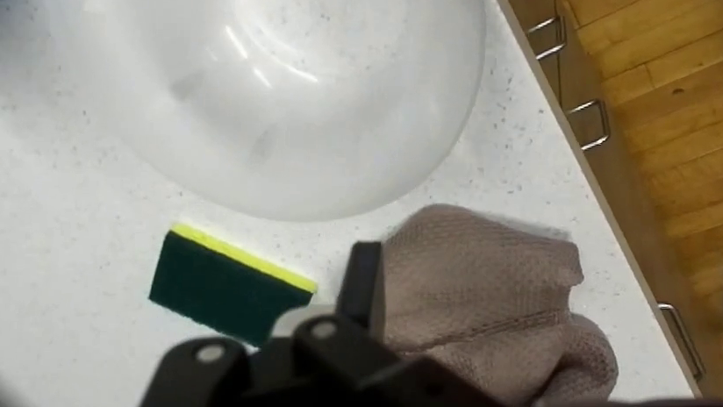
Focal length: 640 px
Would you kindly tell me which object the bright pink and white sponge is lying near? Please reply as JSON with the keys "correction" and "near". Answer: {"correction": "The sponge is dark green and yellow, not pink and white.", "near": "bowl"}
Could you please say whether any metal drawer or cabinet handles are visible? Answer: Yes, there are metal handles.
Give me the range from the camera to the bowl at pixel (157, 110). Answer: 14.9 inches
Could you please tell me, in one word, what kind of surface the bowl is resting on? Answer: Countertop
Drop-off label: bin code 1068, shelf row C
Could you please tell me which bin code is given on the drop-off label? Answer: Bin code 1068
